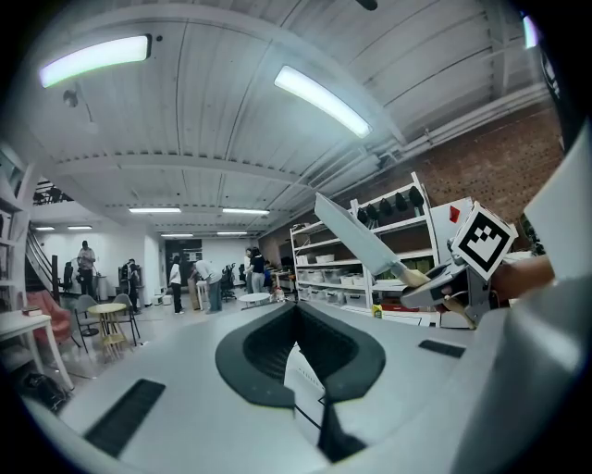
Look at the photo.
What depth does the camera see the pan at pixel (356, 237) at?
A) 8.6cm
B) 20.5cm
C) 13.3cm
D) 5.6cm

B

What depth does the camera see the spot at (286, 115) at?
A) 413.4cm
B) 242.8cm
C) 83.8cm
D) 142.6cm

D

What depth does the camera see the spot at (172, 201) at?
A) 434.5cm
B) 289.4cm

B

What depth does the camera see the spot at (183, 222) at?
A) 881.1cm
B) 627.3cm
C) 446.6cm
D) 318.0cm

C

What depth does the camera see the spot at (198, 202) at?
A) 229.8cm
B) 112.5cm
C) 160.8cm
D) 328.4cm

D

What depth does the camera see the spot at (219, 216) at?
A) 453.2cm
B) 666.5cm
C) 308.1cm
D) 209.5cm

A

